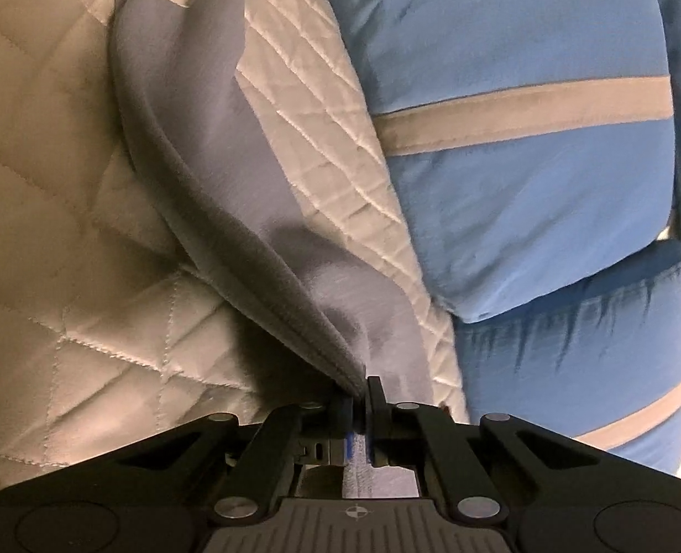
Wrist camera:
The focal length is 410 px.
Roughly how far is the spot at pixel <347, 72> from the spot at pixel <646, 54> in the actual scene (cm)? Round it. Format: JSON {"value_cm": 28}
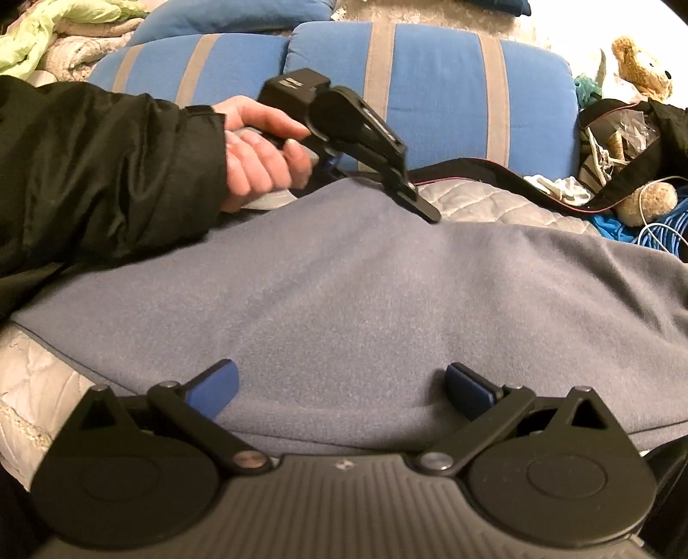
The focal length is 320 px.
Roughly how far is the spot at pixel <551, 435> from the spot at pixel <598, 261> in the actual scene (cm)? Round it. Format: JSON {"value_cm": 18}
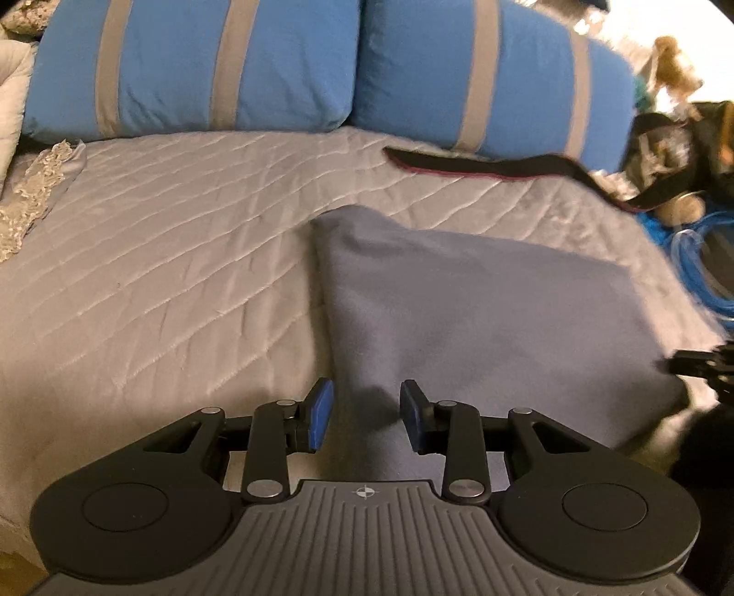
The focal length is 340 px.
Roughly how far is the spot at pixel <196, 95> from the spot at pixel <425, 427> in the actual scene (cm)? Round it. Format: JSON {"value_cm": 52}
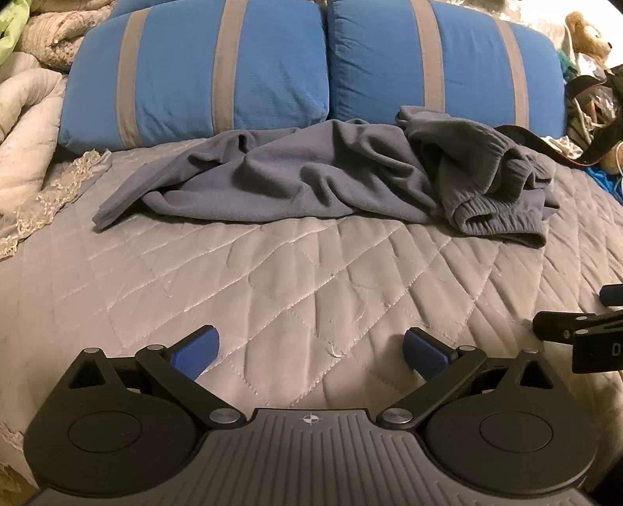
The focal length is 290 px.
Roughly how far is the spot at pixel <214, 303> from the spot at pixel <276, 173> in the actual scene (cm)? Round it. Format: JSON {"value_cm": 16}
